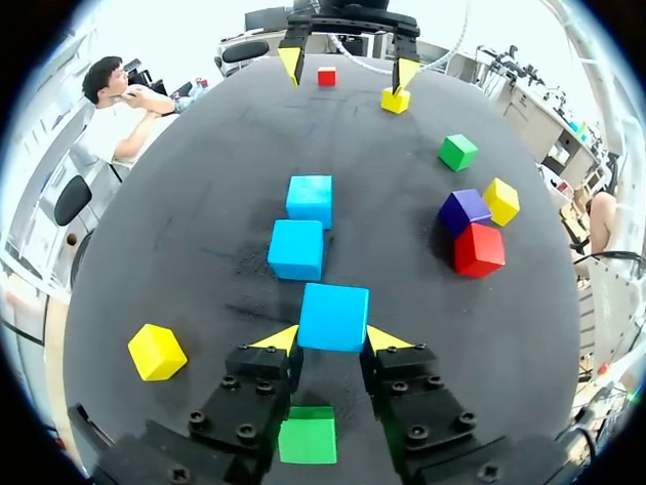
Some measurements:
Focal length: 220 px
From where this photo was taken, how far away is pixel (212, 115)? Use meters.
Around 0.281 m
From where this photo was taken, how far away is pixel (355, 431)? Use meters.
Around 0.097 m
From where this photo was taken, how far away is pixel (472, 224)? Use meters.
Around 0.131 m
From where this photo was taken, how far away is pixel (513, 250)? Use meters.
Around 0.152 m
